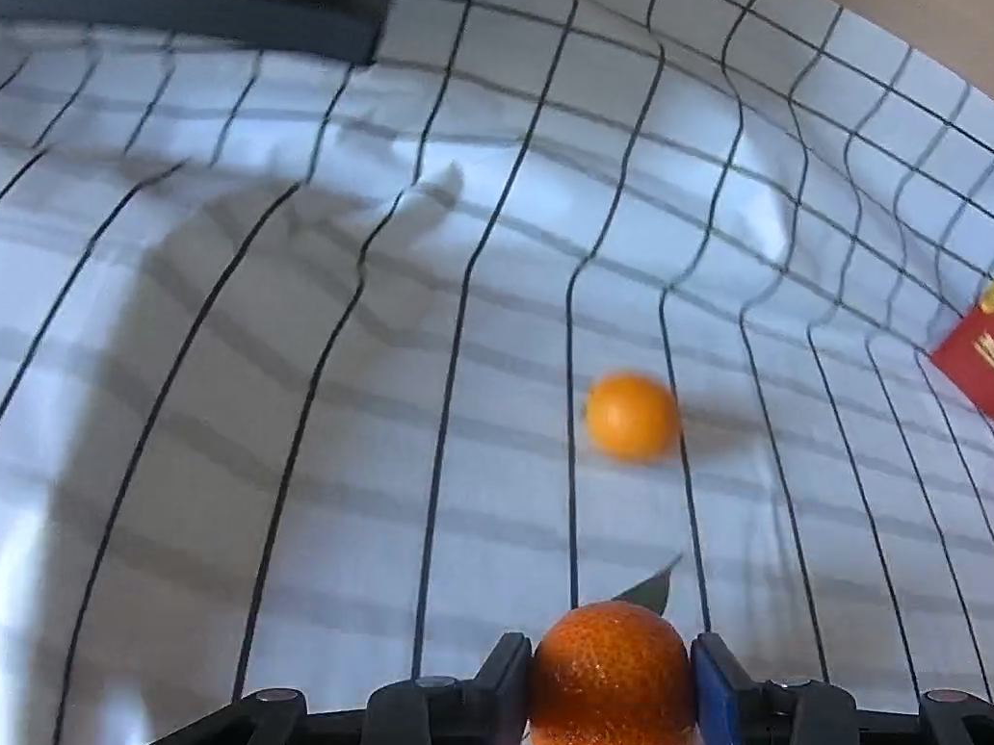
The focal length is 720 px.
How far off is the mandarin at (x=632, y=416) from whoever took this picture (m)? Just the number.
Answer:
0.249
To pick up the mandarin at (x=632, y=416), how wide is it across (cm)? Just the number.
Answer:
3.3
